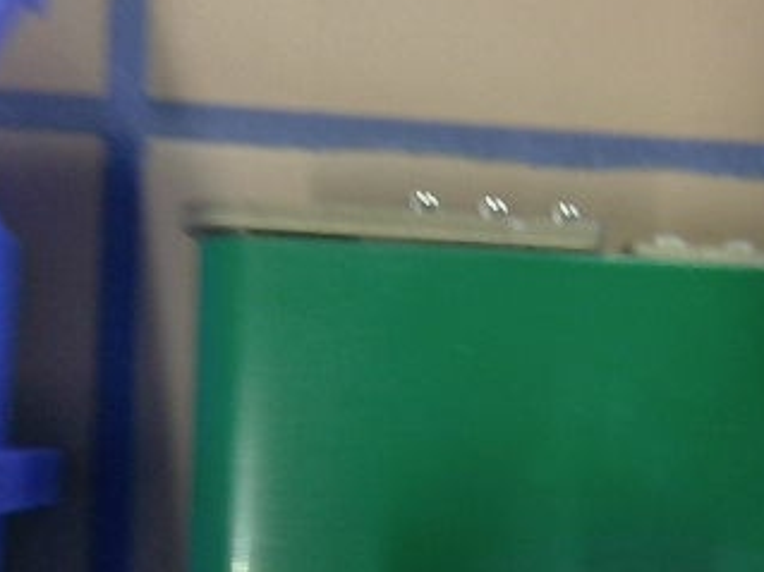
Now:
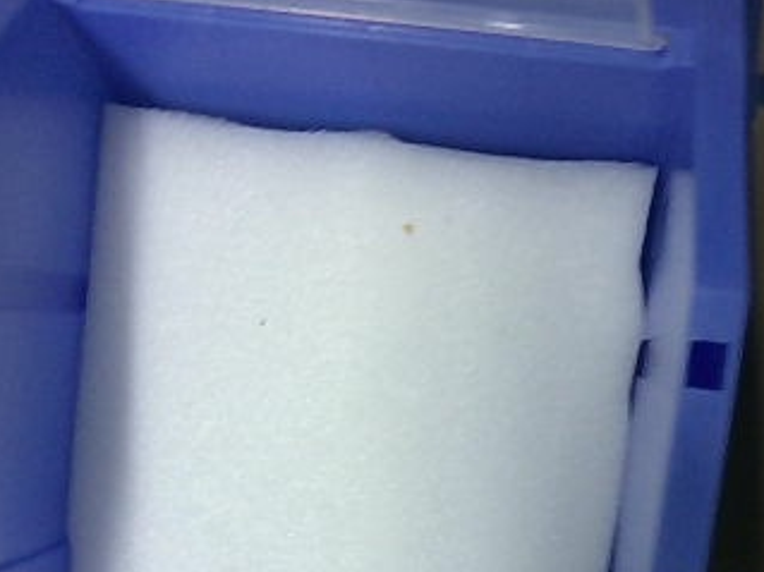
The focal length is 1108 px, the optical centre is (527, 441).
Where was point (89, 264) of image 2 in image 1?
out of view
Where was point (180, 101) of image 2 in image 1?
out of view
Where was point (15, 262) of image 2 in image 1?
out of view
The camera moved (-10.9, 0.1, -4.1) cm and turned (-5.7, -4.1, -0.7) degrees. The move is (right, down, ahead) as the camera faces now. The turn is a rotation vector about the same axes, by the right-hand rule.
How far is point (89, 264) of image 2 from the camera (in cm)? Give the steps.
Match in image 1: out of view, so can't triangulate
Depth by eye: about 34.6 cm
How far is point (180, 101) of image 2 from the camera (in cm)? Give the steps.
Match in image 1: out of view, so can't triangulate
Depth by eye: about 34.1 cm
